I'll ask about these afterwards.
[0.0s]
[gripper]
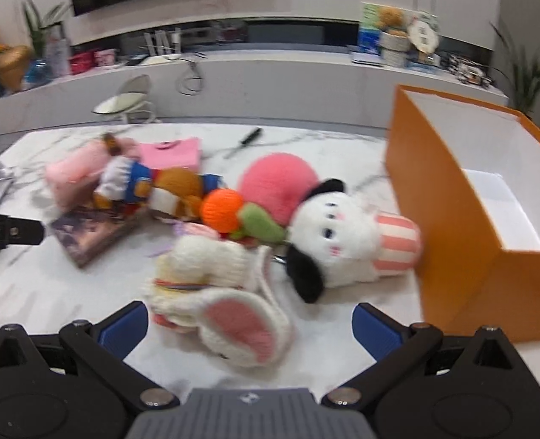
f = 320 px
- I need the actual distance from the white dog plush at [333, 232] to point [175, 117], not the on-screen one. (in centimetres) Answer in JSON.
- {"value_cm": 157.5}
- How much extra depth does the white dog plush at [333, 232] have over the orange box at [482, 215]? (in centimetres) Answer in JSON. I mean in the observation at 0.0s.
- {"value_cm": 7.1}
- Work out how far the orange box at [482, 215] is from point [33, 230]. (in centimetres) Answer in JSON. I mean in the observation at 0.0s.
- {"value_cm": 30.8}
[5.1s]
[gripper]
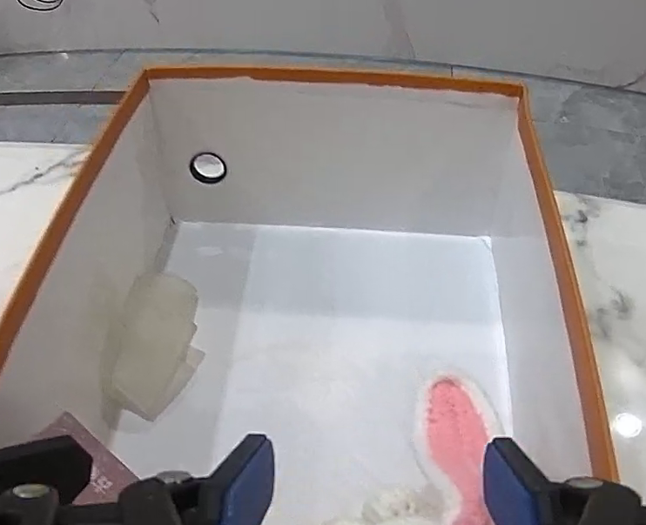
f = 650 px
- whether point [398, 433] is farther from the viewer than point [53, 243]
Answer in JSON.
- {"value": true}
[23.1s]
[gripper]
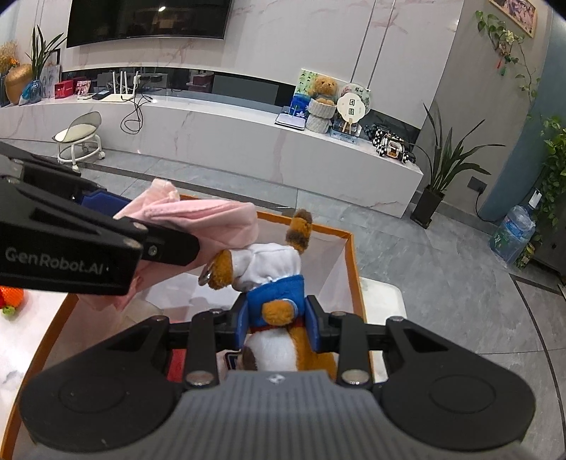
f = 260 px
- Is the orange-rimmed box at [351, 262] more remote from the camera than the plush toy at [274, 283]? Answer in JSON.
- {"value": true}
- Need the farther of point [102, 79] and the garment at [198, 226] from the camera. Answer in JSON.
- {"value": "point [102, 79]"}
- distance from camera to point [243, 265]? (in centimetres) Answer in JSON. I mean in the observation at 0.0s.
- {"value_cm": 22.4}
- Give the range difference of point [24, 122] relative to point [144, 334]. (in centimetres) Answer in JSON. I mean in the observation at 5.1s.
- {"value_cm": 96.5}
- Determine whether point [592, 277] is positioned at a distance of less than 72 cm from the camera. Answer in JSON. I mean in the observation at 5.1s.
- {"value": true}
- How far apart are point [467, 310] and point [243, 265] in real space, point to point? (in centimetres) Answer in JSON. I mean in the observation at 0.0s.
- {"value_cm": 16.4}
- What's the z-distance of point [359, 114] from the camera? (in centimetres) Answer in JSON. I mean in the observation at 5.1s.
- {"value_cm": 35.7}
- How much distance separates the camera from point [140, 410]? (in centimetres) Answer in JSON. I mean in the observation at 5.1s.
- {"value_cm": 32.0}
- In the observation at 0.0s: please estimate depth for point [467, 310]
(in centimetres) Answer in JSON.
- {"value_cm": 18.2}
